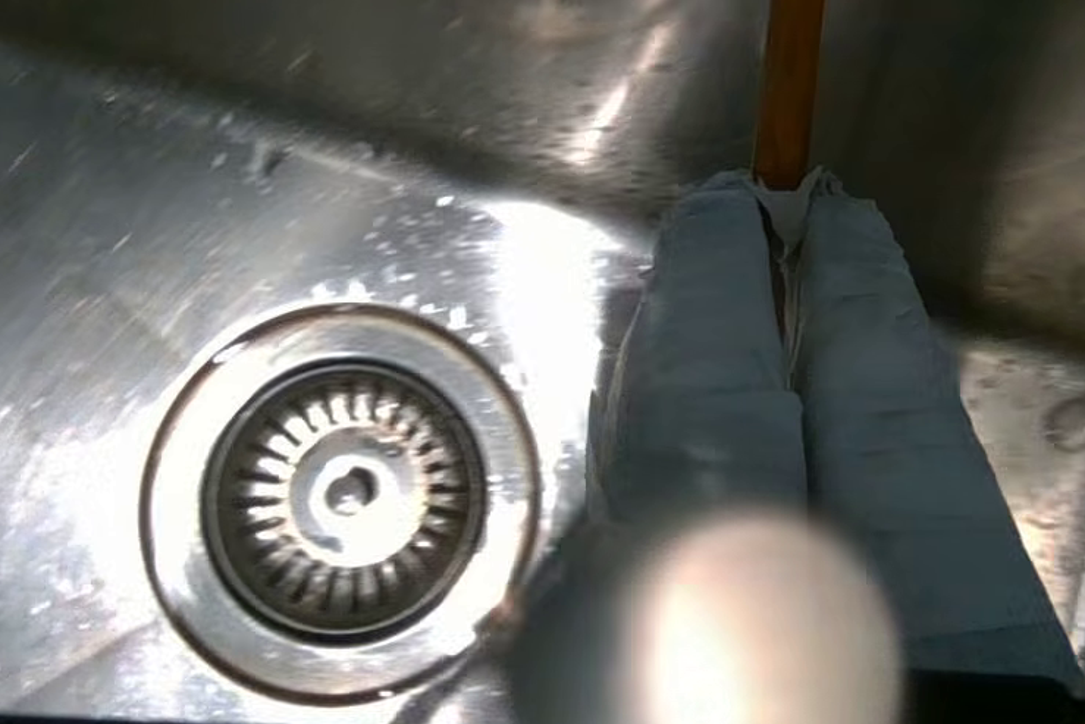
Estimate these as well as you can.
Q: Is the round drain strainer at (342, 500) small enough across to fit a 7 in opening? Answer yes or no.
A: Yes.
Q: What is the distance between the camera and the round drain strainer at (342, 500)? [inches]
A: Roughly 11.4 in from the viewpoint.
